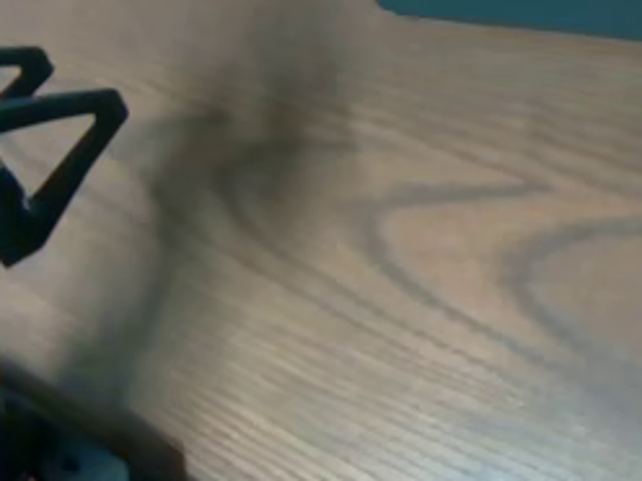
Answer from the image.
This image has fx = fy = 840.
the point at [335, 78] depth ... 50.1 centimetres
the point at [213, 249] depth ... 51.0 centimetres
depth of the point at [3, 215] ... 38.2 centimetres
